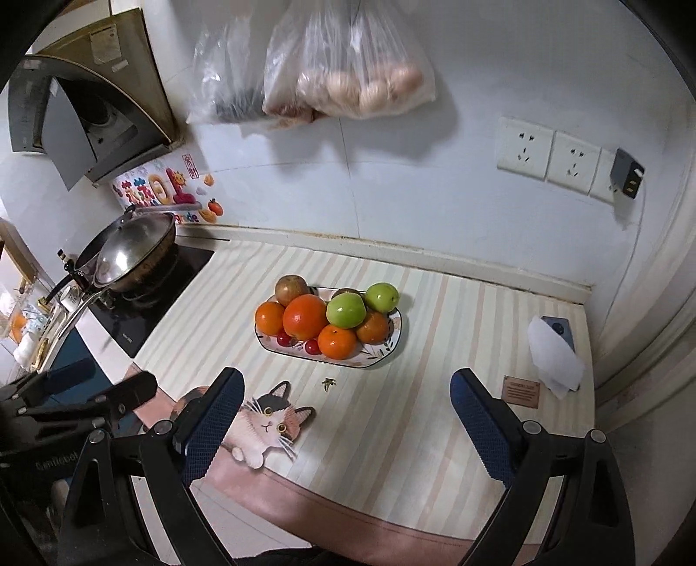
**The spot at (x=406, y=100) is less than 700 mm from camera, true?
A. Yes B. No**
A. Yes

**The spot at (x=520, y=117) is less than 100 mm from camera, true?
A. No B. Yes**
A. No

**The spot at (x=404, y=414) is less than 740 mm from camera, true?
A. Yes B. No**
A. Yes

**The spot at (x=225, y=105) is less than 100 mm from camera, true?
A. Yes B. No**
B. No

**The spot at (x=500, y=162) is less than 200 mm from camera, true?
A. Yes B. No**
B. No

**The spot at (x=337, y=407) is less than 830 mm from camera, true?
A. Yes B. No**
A. Yes

